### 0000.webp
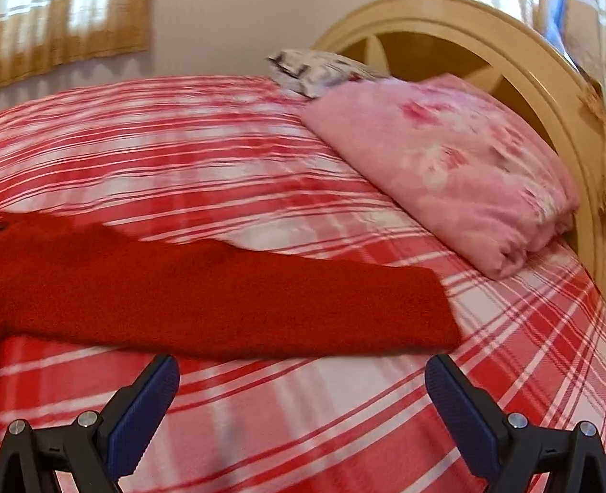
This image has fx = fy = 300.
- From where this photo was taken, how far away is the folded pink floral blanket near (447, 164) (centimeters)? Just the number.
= 36.3
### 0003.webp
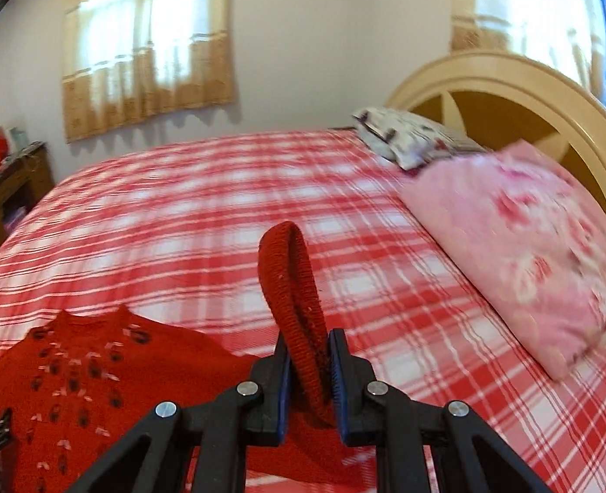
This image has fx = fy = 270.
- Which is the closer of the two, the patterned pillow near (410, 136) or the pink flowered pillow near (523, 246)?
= pink flowered pillow
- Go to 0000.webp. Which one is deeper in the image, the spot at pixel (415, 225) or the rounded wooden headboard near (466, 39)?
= rounded wooden headboard near (466, 39)
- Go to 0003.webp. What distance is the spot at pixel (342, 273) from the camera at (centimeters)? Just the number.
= 43.6
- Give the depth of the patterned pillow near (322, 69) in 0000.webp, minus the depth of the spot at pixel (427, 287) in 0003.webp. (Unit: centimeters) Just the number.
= 39.6
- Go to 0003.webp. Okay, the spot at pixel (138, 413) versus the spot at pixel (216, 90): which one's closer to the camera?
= spot at pixel (138, 413)
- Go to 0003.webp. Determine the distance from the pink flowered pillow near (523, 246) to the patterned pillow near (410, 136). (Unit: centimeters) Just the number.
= 58.3
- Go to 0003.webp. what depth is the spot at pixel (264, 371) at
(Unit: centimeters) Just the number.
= 8.7
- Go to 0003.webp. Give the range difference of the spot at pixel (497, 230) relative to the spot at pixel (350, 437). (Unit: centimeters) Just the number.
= 32.7
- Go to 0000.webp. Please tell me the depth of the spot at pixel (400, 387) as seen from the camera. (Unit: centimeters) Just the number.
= 19.3
